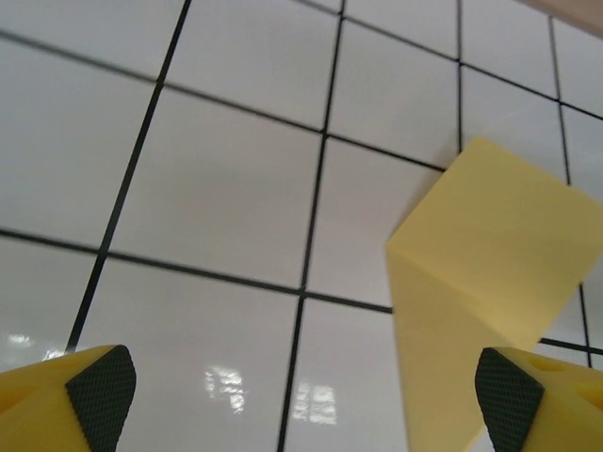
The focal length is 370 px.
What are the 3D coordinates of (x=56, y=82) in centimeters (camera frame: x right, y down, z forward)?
(-12.7, -7.6, 19.2)

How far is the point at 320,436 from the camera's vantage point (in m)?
0.180

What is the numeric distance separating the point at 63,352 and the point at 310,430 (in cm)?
11.7

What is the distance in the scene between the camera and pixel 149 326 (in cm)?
17.2

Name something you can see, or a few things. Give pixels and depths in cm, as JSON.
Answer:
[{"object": "paper plane", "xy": [489, 273], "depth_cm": 22.5}]

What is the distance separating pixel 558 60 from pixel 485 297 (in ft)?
0.807

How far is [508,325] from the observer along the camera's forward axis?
0.222 meters

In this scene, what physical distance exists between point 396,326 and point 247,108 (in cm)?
15.2

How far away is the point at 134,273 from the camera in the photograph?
17.7 cm

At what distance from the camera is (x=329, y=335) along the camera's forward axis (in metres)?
0.195

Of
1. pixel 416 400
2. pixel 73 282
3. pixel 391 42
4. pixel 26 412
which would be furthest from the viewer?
pixel 391 42

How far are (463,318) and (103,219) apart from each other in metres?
0.204

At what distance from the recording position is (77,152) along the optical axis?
18.5cm

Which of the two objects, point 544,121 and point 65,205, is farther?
point 544,121

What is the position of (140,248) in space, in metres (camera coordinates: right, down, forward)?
(-0.077, 0.010, 0.181)

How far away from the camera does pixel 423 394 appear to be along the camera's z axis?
20.1 cm

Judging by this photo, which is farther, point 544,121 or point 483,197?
point 544,121

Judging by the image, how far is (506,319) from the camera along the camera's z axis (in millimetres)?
222
